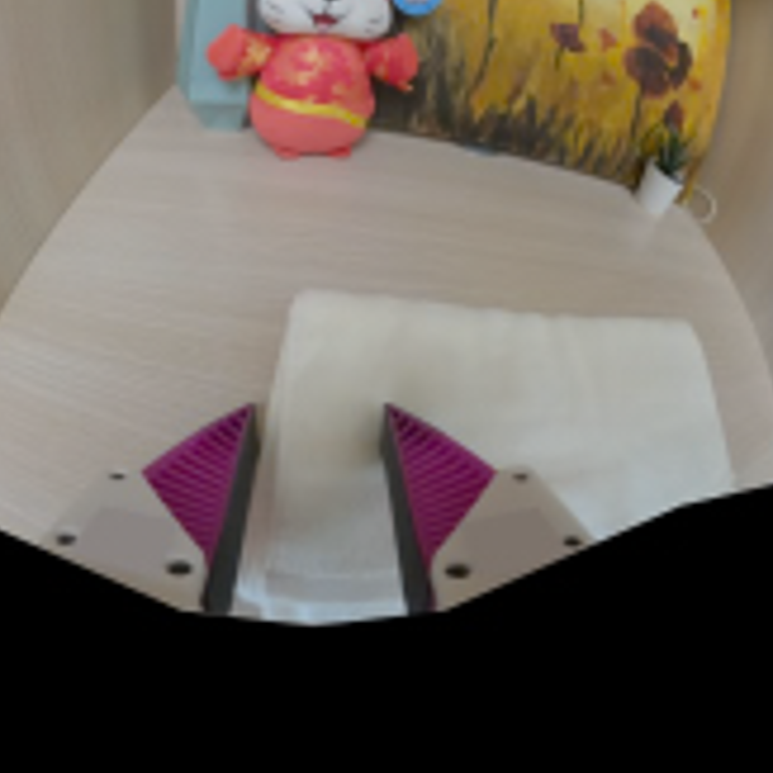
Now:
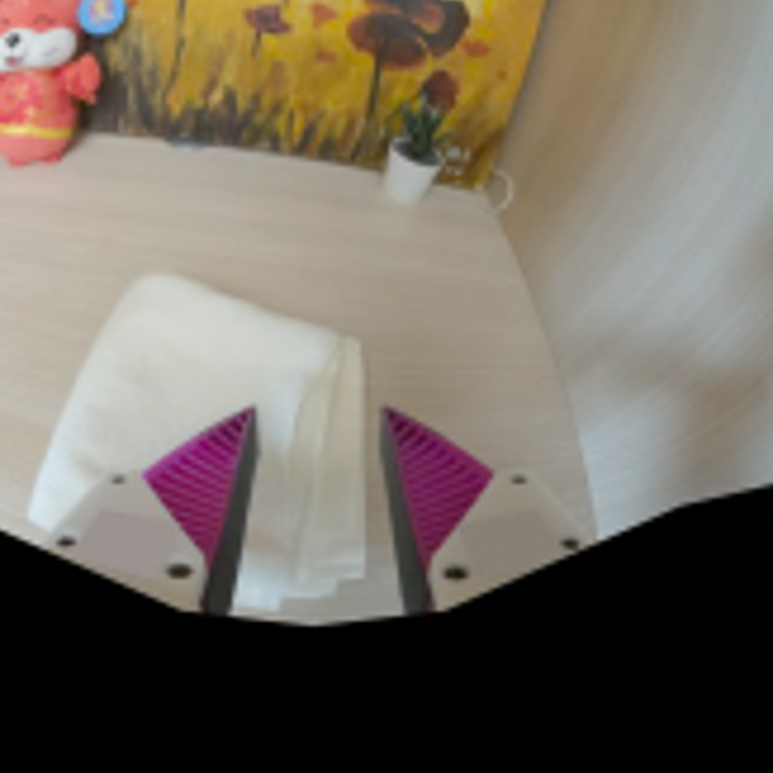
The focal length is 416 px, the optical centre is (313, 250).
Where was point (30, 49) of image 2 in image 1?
[353, 10]
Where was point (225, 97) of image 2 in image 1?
[527, 105]
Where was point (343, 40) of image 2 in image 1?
[620, 66]
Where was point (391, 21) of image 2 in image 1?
[650, 55]
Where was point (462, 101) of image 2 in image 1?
[685, 128]
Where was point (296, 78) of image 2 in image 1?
[586, 96]
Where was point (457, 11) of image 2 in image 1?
[686, 52]
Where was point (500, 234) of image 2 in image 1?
[709, 244]
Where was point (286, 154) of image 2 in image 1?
[566, 167]
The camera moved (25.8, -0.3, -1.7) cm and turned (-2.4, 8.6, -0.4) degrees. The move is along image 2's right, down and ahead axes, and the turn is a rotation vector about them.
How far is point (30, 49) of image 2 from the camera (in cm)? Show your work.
Same point in image 1: (353, 10)
Lens distortion: too large to triangulate
Depth by eye ≈ 28.8 cm
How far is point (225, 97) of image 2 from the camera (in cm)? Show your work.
Same point in image 1: (527, 105)
Lens distortion: too large to triangulate
Depth by eye ≈ 41.1 cm
